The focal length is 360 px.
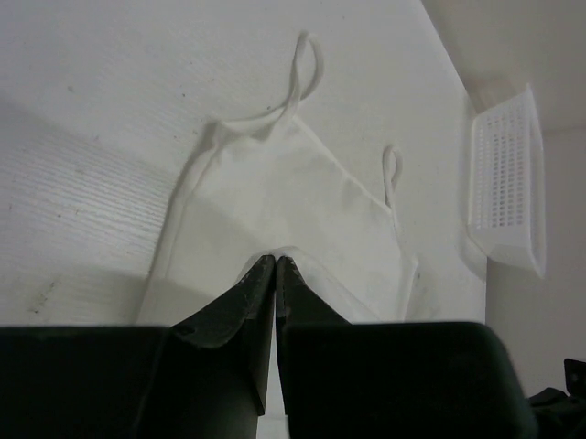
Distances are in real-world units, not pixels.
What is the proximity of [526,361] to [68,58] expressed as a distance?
35.57 inches

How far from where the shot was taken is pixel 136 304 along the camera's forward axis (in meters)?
0.201

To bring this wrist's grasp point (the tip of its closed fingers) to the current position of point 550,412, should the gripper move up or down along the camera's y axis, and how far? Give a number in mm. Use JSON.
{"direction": "down", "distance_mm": 173}

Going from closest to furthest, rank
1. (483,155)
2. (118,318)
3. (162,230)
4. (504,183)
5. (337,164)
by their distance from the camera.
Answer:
(118,318) → (162,230) → (337,164) → (504,183) → (483,155)

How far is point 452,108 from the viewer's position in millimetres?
650

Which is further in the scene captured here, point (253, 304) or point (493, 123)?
point (493, 123)

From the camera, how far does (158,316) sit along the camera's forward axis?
210mm

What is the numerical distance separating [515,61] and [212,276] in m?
0.737

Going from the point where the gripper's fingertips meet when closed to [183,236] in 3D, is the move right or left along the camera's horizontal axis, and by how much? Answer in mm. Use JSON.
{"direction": "left", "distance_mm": 60}

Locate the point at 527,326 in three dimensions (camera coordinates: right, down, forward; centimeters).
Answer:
(51.4, 21.8, 75.1)

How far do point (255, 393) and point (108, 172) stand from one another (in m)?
0.155

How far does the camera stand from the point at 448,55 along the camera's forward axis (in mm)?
667

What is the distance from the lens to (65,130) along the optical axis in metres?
0.177

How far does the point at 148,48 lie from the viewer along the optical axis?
211mm

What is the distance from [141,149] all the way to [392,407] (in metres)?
0.208

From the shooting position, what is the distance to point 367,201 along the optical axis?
0.399 m

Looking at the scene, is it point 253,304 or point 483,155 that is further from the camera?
point 483,155

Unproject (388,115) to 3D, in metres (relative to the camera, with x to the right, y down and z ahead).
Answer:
(0.129, -0.138, 0.450)

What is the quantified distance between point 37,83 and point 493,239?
0.698 meters

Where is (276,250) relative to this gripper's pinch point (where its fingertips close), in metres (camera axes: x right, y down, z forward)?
(-0.003, 0.004, 0.135)

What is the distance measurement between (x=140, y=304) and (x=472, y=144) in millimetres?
736

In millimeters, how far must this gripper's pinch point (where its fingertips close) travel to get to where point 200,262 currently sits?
98

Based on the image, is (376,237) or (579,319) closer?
(376,237)

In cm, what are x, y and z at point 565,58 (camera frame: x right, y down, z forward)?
(51.1, -30.4, 64.8)

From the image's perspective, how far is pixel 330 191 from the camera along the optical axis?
0.346m

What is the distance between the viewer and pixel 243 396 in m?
0.066

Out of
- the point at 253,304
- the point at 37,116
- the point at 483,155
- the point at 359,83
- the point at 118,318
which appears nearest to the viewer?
the point at 253,304
